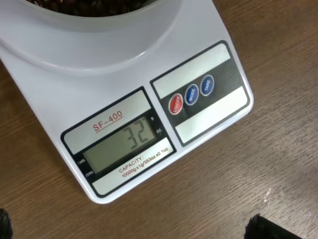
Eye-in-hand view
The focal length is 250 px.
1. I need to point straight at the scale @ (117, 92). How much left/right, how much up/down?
Translate 10 millimetres to the left and 25 millimetres up.
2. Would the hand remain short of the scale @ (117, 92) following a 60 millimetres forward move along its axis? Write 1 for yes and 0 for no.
1
